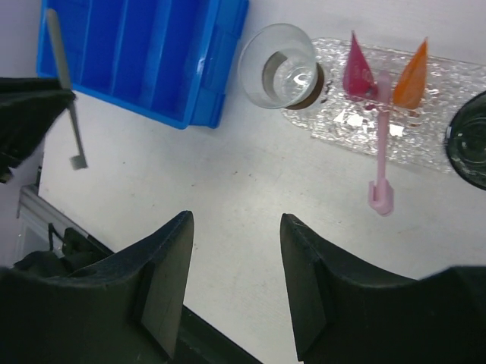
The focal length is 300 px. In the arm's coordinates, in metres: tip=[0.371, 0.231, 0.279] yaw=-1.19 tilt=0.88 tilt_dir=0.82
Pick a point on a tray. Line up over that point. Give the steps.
Tray: at (448, 84)
Going straight down, the gripper lands at: (334, 177)
Gap right in the image ≈ 0.121 m
Gap up in the image ≈ 0.108 m
Image right, in the arm's axes = (cos(yaw), sin(yaw)) = (cos(-1.19), sin(-1.19)) = (0.372, -0.928)
Image up, in the arm's axes = (-sin(yaw), cos(yaw)) = (0.928, 0.372)
Move = gap right × image right + gap up × image up = 0.121 × (0.372, -0.928) + 0.108 × (0.928, 0.372) = (0.145, -0.072) m
Target = tip + move = (0.371, 0.231) + (0.145, -0.072) = (0.516, 0.159) m
Distance to move = √(0.145² + (-0.072)²) = 0.162 m
Already lined up (within 0.02 m)? 0.162 ≥ 0.02, so no
